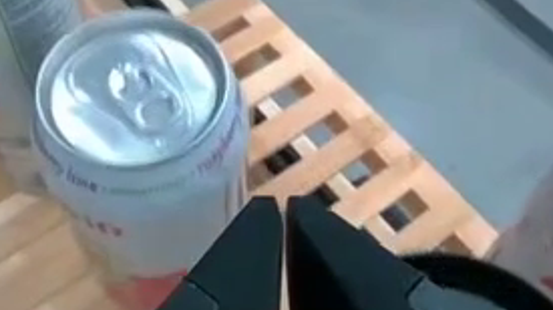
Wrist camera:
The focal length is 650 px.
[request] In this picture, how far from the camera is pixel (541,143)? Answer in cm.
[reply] 152.9 cm.
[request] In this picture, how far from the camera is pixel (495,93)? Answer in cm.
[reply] 159.0 cm.
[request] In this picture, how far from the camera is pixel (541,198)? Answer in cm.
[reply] 15.7 cm.
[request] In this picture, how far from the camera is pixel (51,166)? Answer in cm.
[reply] 17.7 cm.
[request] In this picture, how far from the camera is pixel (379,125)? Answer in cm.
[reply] 32.7 cm.
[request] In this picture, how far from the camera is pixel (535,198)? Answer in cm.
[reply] 16.0 cm.
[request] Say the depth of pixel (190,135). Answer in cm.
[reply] 17.6 cm.
